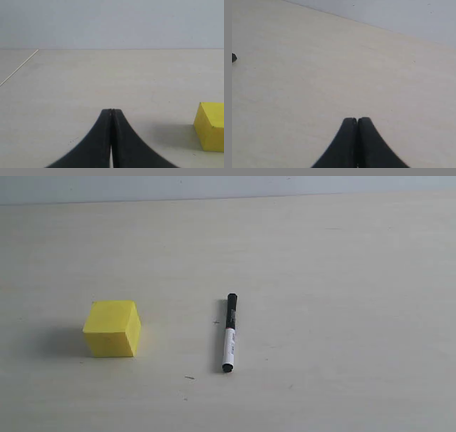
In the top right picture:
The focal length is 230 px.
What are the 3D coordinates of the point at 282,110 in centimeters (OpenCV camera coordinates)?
(-8.9, 3.7, 34.8)

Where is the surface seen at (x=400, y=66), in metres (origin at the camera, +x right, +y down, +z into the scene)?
(0.120, -0.037, 0.495)

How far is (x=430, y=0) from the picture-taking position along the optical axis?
0.536 m

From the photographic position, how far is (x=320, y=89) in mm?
398

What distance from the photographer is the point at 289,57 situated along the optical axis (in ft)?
1.468

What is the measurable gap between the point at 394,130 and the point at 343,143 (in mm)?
284

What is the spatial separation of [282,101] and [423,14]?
15.70 inches

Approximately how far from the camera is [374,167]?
7.5 centimetres

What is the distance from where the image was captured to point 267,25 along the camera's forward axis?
1.725ft

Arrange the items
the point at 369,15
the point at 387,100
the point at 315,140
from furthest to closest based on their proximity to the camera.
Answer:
the point at 369,15, the point at 387,100, the point at 315,140

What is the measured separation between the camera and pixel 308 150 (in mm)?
306

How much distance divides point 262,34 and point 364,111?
0.276m

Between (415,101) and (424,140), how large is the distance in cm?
8.4

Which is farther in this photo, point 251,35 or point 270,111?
point 251,35

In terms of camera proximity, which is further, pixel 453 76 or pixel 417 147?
pixel 453 76

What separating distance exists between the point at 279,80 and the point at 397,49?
0.286m

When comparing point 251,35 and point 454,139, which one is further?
point 251,35

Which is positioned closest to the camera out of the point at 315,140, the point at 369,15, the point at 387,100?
the point at 315,140

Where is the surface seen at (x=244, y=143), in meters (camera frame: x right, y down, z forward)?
(-0.118, 0.071, 0.293)

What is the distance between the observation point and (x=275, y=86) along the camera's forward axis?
384mm

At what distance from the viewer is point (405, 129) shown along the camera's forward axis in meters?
0.368

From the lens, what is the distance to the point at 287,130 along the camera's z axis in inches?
12.70

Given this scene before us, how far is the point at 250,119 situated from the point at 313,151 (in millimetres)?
95
